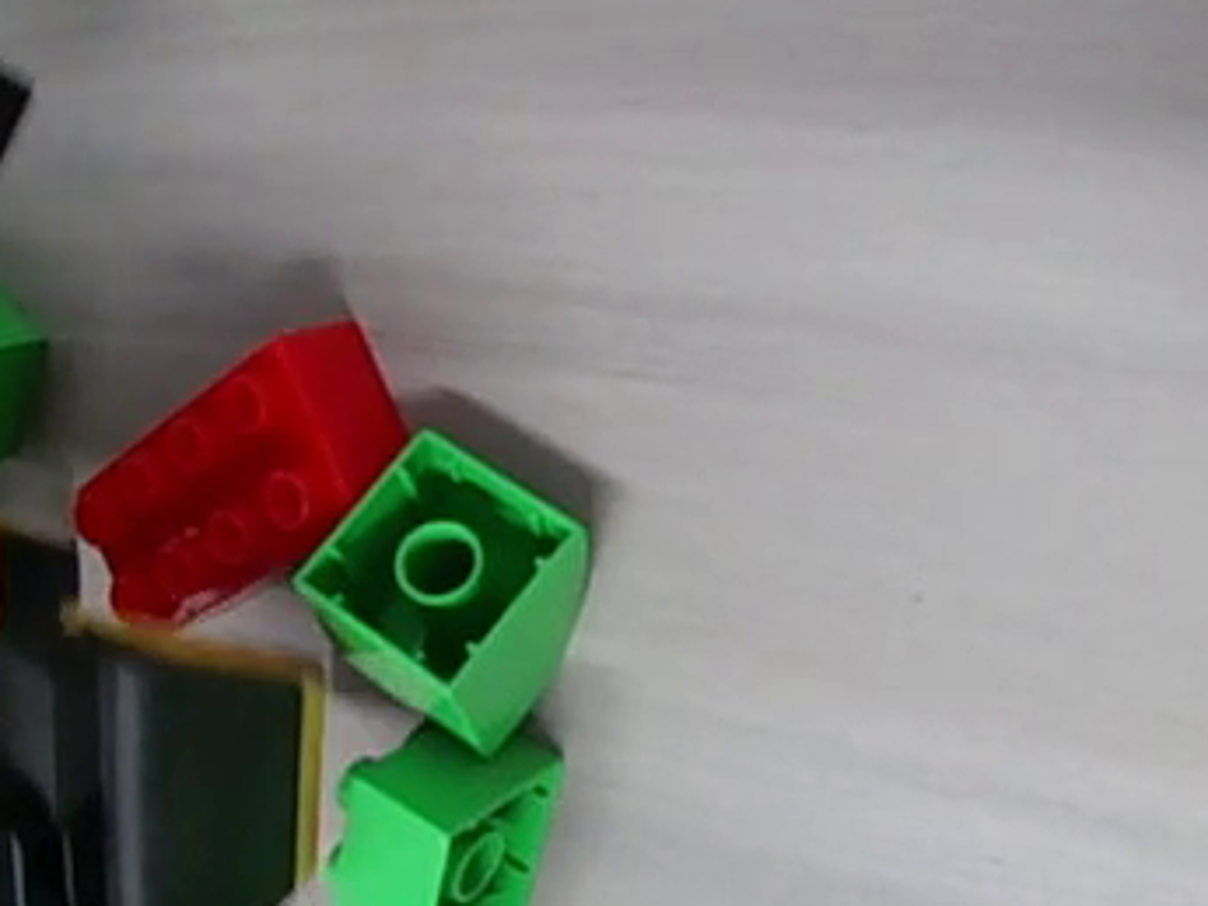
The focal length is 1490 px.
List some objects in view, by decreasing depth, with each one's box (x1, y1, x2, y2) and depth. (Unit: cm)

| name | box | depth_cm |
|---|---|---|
| red toy brick | [74, 318, 410, 626] | 22.7 |
| green toy brick | [298, 434, 588, 752] | 22.0 |

